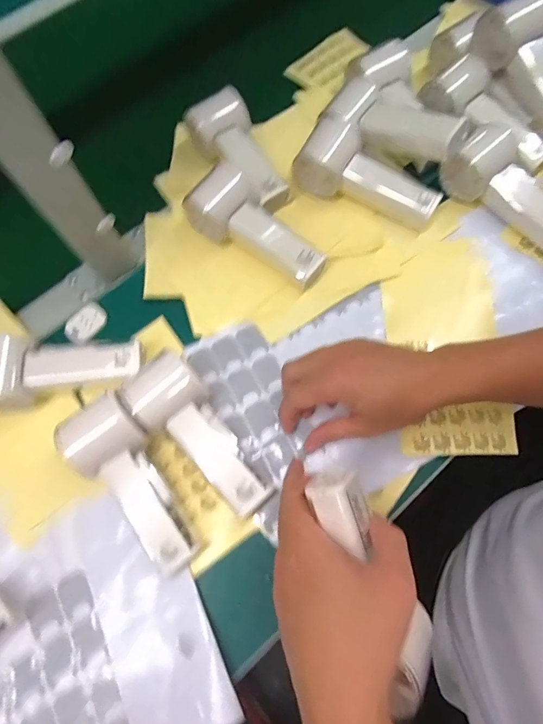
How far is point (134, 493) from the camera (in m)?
0.32
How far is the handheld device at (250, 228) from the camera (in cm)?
42.5
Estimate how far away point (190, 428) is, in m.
0.33
